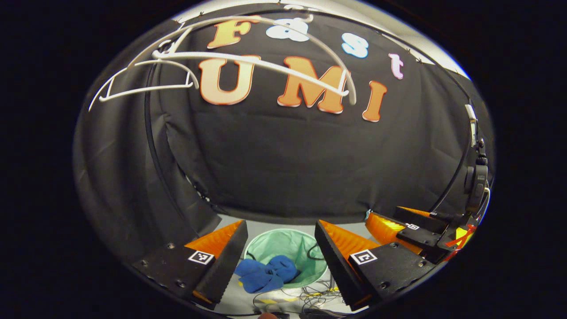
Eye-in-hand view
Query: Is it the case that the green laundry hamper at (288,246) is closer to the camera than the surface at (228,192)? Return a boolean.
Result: true
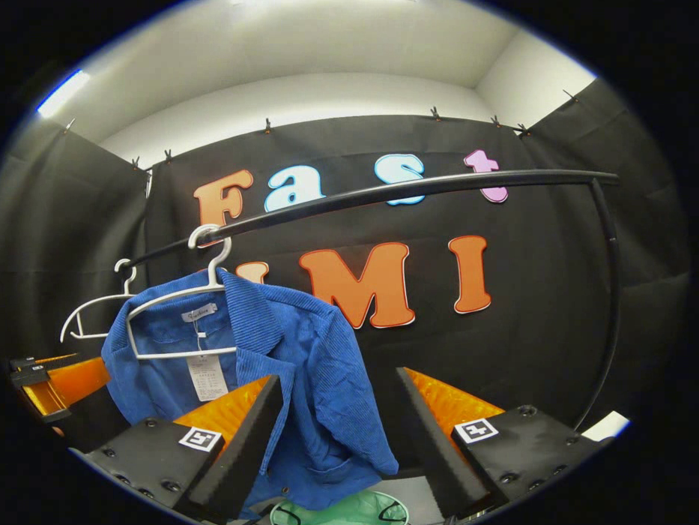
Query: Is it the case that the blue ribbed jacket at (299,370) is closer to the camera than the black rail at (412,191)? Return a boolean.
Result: false
